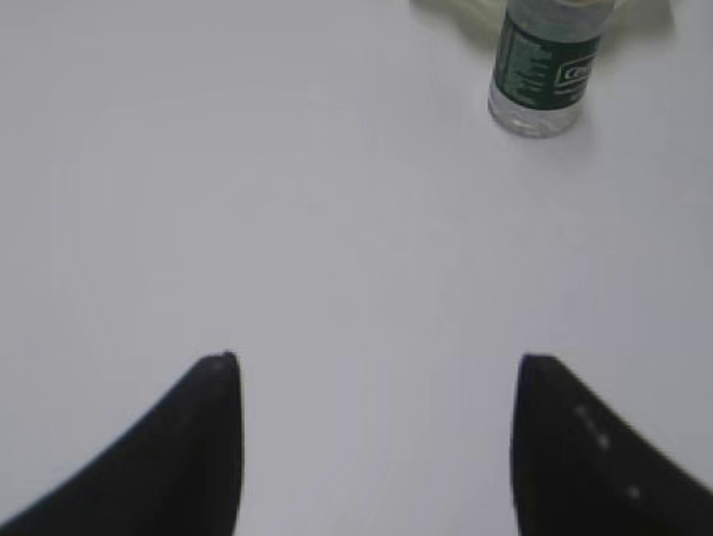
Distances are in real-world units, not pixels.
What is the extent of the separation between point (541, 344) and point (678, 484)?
0.33 meters

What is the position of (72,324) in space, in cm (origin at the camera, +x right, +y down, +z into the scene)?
(-14.4, 2.8, 40.4)

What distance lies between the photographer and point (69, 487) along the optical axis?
0.08m

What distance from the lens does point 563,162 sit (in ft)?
1.60

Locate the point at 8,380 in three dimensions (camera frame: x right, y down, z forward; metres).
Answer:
(-0.166, 0.053, 0.385)

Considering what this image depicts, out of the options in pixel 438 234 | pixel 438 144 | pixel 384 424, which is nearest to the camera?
pixel 384 424

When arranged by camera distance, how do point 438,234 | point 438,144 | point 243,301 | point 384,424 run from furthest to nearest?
point 438,144 → point 438,234 → point 243,301 → point 384,424

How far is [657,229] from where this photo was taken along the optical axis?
1.496 feet

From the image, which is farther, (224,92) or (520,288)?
(224,92)

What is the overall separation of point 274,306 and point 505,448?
13.5 centimetres

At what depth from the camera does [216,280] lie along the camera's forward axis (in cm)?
42.4

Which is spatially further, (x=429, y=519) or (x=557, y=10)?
(x=557, y=10)

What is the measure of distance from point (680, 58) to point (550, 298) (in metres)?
0.25

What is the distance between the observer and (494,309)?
41.9cm

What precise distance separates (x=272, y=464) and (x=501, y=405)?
11.2 centimetres

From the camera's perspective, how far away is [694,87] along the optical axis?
0.54m

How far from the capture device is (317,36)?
1.821ft

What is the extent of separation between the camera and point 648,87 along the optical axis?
0.53 meters

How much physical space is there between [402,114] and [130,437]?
435 mm

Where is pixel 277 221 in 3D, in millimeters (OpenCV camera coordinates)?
(-45, -27, 450)

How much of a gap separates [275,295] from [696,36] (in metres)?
0.38

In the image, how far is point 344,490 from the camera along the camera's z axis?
0.36 m

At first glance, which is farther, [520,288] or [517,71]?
[517,71]
